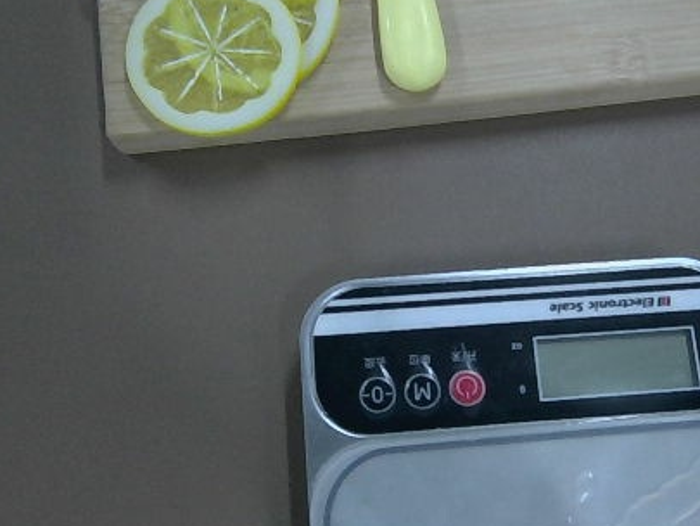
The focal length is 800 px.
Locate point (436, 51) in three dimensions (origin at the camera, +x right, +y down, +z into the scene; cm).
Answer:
(3.0, -7.3, 28.3)

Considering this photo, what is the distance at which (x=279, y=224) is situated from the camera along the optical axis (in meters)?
0.29

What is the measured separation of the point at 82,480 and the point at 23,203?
100 mm

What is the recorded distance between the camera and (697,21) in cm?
29.1

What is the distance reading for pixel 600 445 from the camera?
23.4 cm

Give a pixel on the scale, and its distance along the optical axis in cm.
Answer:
(522,378), 25.5 cm

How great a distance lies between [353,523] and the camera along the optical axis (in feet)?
0.76

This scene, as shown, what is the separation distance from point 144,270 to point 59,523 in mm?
89

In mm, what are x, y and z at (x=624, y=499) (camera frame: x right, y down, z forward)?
(81, 70, 229)

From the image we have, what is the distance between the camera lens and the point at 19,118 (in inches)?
12.12

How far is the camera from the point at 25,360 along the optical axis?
285mm

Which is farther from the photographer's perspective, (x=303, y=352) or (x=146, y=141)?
(x=146, y=141)

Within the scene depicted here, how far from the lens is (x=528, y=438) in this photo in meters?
0.24

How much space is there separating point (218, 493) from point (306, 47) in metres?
0.15

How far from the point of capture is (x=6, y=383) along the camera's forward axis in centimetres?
28.3

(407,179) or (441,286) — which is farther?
(407,179)

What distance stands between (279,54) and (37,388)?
0.14 meters

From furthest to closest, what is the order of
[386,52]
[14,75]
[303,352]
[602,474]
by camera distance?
1. [14,75]
2. [386,52]
3. [303,352]
4. [602,474]
